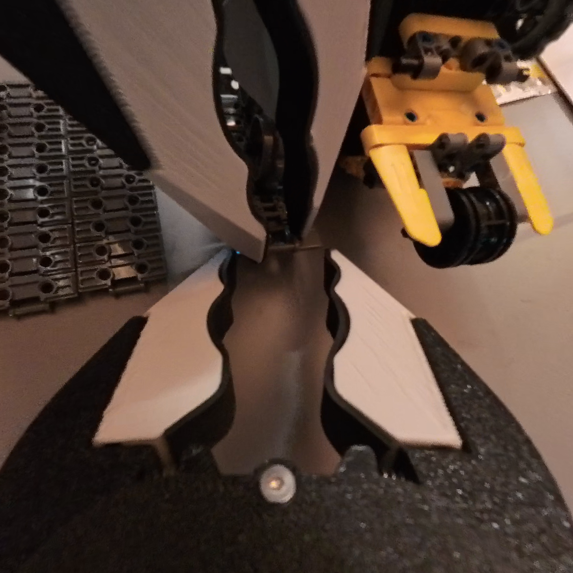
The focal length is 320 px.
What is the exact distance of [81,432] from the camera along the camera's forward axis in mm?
63

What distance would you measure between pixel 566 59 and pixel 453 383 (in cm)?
35.1

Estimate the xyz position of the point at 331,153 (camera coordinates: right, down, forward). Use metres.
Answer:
(0.014, -0.042, 0.100)

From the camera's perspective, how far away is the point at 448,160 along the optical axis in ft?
0.383

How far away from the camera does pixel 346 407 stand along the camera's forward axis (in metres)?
0.070

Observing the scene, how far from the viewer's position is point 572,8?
0.120 metres

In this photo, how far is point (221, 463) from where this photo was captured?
0.137m

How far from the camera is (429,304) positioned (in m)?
0.180

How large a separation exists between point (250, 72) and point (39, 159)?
11.9 cm

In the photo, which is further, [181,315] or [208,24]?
[181,315]

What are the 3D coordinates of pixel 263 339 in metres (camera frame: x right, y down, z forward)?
(-0.011, 0.026, 0.156)

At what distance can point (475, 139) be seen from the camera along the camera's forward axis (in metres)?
0.116

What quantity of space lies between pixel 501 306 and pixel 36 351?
0.240m

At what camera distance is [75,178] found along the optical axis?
0.504 feet

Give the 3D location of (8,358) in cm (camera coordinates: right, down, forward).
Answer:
(-11.6, 3.0, 13.3)

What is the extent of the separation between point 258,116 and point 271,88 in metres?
0.069

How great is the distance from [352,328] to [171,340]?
0.050 metres

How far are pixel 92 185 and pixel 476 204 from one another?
0.171m

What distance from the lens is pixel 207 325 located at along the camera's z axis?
3.56 inches
